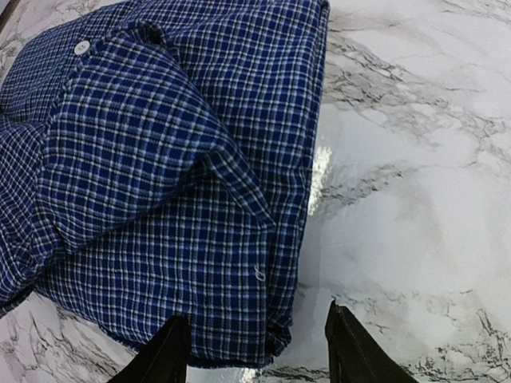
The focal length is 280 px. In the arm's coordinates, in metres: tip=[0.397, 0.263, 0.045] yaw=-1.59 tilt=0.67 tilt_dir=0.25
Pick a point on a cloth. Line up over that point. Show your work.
Cloth: pixel (156, 143)
Where the gripper would land: (259, 317)
Offset right in the picture ≈ -0.032 m
Offset up in the picture ≈ 0.070 m
Picture right, in the arm's axes = (cos(yaw), sin(yaw)) = (cos(-1.59), sin(-1.59)) = (-0.019, -1.000)
Picture up, in the arm's axes = (-sin(yaw), cos(yaw)) = (1.000, -0.019)
Move = offset right × picture right + offset up × picture up = -0.032 × (-0.019, -1.000) + 0.070 × (1.000, -0.019) = (0.071, 0.031) m
Target = tip + move = (0.397, 0.263) + (0.071, 0.031) = (0.468, 0.294) m
Length of the move = √(0.071² + 0.031²) = 0.077 m
Lined up already (within 0.02 m)? 0.077 ≥ 0.02, so no
